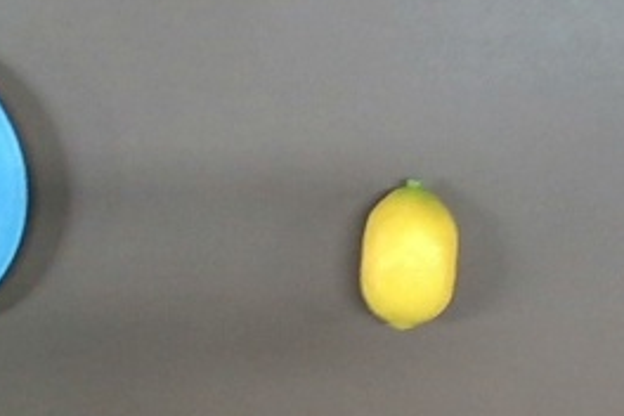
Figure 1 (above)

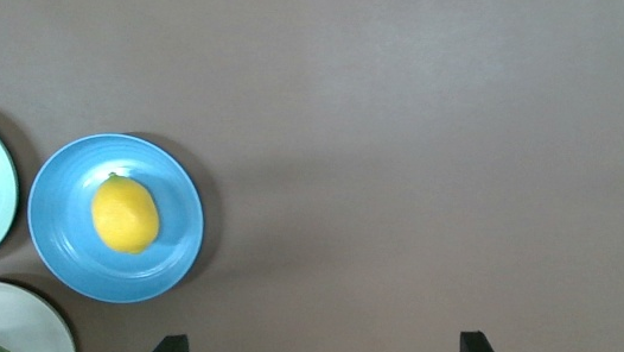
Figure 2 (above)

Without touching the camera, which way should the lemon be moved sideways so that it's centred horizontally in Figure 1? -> left
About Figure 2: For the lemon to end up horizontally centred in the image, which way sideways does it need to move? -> right
